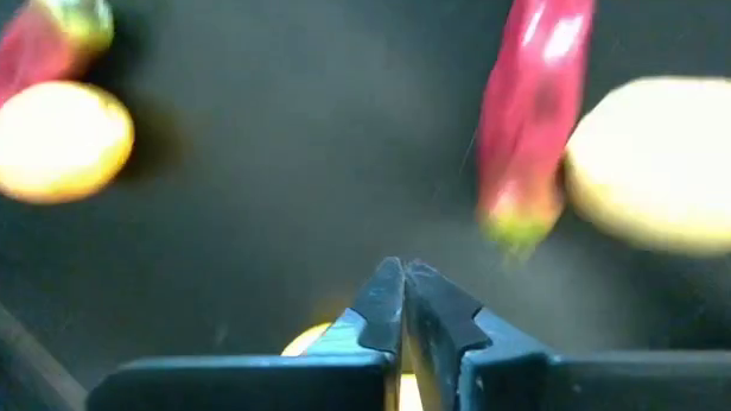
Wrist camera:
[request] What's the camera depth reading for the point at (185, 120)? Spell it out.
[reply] Twenty-three centimetres
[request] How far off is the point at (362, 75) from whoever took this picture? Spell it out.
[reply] Twenty centimetres
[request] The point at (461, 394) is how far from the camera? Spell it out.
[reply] Six centimetres
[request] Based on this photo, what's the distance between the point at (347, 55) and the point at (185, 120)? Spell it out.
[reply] Eleven centimetres
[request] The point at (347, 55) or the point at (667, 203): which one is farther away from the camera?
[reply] The point at (347, 55)
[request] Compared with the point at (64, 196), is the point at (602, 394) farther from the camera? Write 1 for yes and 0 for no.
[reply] 0
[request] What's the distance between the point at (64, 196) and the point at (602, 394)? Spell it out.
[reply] Twenty-six centimetres
